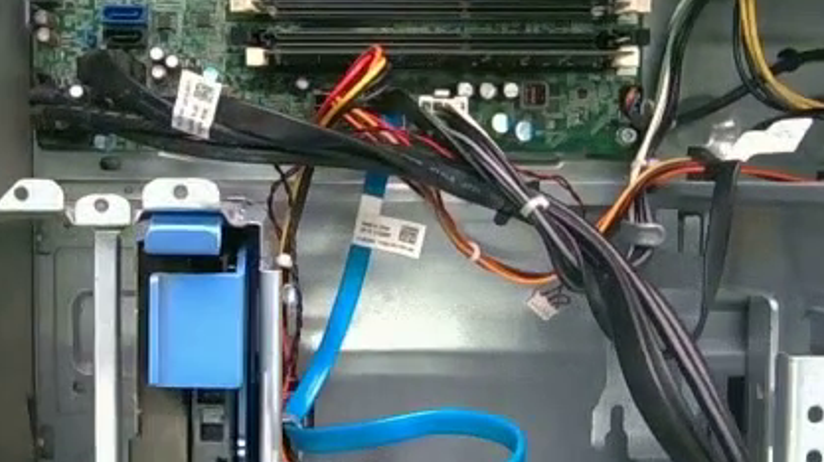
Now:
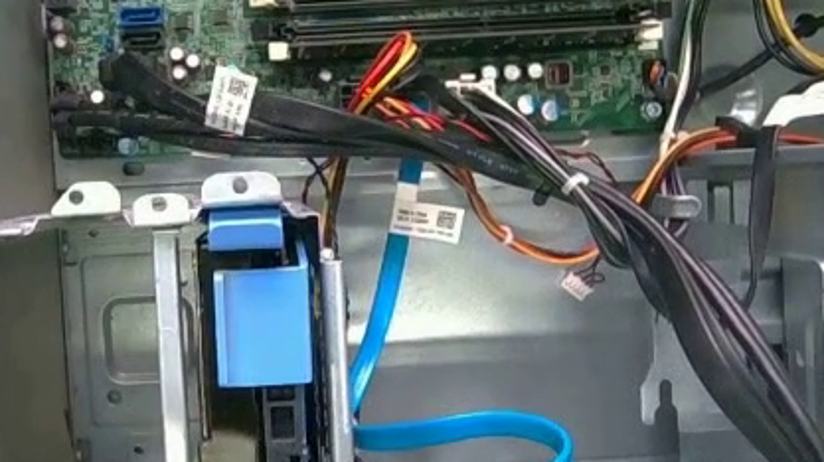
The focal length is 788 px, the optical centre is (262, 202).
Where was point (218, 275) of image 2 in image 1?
[154, 277]
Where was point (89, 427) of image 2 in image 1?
[53, 415]
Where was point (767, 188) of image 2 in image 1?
[724, 223]
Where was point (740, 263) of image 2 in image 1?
[698, 294]
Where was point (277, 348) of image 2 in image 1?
[208, 351]
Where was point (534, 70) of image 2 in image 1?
[510, 89]
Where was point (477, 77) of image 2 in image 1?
[451, 94]
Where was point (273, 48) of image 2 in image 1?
[251, 53]
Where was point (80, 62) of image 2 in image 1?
[62, 55]
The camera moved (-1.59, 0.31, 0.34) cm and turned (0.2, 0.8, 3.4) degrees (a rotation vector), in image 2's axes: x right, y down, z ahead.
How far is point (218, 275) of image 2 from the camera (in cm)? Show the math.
Match in image 1: (154, 277)
Lens distortion: small
Without the rotation = (154, 277) rotated by (-0.2, -0.8, -3.4) degrees = (147, 287)
Parallax in x = 147 - 218 = -71 px
Pixels from centre = 147 - 262 = -115 px
Depth = (focal length * move right - pixels from centre * move ahead) / parallax = (788 * (-1.59) - (-115) * 0.34) / (-71) = (-1252.92 - (-39.1)) / (-71) = -1213.82 / (-71) = 17.1 cm
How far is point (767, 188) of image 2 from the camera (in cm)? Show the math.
Match in image 1: (724, 223)
Lens distortion: small
Without the rotation = (724, 223) rotated by (-0.2, -0.8, -3.4) degrees = (710, 199)
Parallax in x = 710 - 767 = -57 px
Pixels from centre = 710 - 262 = 448 px
Depth = (focal length * move right - pixels from centre * move ahead) / parallax = (788 * (-1.59) - 448 * 0.34) / (-57) = (-1252.92 - 152.32) / (-57) = -1405.24 / (-57) = 24.7 cm
